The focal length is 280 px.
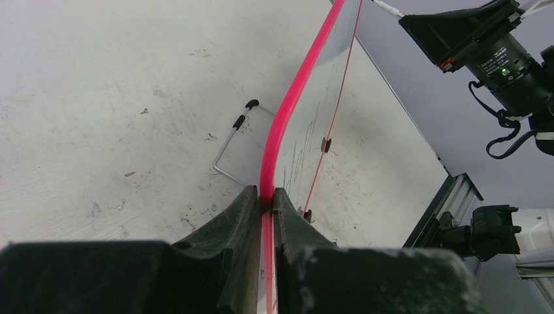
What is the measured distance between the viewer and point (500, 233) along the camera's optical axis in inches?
19.88

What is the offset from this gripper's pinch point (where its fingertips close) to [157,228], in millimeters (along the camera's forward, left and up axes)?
(183, 134, -63)

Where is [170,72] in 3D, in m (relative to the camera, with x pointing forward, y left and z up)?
(0.427, 0.159, 0.133)

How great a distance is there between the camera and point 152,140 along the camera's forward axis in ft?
1.217

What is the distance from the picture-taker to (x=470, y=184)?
817 mm

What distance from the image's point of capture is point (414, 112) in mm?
844

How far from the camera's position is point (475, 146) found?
770 mm

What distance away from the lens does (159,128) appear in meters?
0.383

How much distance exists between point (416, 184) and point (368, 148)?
0.163 meters

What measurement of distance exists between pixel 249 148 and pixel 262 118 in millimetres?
70

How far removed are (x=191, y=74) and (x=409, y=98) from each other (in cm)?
66.3

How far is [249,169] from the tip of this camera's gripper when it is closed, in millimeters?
286

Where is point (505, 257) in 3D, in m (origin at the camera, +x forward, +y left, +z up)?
(0.752, -0.621, -0.260)

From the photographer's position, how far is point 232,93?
0.477m

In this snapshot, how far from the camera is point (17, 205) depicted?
0.897ft

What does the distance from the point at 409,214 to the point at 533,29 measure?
0.488m

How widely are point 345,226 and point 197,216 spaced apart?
26.2 cm

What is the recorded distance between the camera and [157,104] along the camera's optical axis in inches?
15.55

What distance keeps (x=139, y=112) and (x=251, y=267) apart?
0.350 meters

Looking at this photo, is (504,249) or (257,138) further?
(504,249)

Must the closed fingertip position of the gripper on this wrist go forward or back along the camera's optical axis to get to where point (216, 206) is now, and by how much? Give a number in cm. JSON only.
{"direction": "forward", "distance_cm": 23.3}

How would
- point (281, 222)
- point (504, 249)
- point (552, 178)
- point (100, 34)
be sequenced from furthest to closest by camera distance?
point (552, 178), point (504, 249), point (100, 34), point (281, 222)

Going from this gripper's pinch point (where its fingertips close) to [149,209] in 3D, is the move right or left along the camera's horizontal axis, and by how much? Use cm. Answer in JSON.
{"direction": "left", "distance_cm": 14.5}

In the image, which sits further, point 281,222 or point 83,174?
point 83,174

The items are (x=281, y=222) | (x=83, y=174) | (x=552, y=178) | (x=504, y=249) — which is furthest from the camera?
(x=552, y=178)

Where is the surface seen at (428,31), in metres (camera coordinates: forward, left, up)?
(0.380, -0.208, 0.176)

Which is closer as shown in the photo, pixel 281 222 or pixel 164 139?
pixel 281 222
